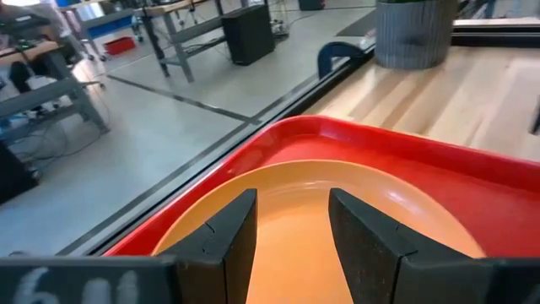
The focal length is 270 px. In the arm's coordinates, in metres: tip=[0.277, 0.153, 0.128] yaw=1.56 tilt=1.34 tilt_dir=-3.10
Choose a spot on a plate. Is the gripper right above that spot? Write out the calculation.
Plate: pixel (295, 182)
Going straight down, the gripper lands: below the image
Error right in the image ≈ -0.007 m
Error up in the image ≈ 0.146 m
Image right, in the arm's axes = (cos(yaw), sin(yaw)) = (cos(1.56), sin(1.56)) = (0.011, 1.000)
Image up, in the arm's axes = (-sin(yaw), cos(yaw)) = (-1.000, 0.011)
Move = error right · image right + error up · image up = -0.007 · (0.011, 1.000) + 0.146 · (-1.000, 0.011) = (-0.146, -0.005) m
Target = tip + move = (0.277, 0.153) + (-0.146, -0.005) = (0.131, 0.148) m
Length of the move = √((-0.146)² + (-0.005)²) = 0.146 m
Lined up (within 0.02 m)? 0.146 ≥ 0.02, so no
